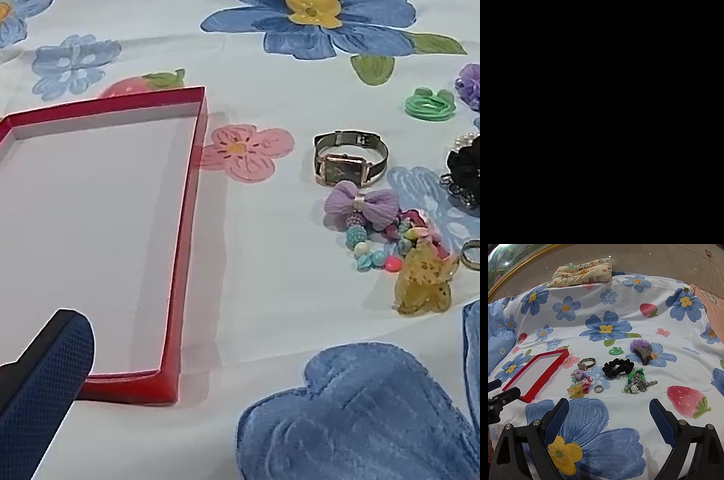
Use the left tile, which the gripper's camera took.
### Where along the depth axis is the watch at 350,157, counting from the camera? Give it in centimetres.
Looks like 33.1 centimetres.

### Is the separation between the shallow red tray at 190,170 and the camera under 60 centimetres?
yes

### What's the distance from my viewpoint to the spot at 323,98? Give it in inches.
Somewhere near 16.3 inches.

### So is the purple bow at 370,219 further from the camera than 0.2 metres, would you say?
yes

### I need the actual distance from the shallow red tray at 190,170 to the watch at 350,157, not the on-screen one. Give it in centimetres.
approx 11.8 centimetres

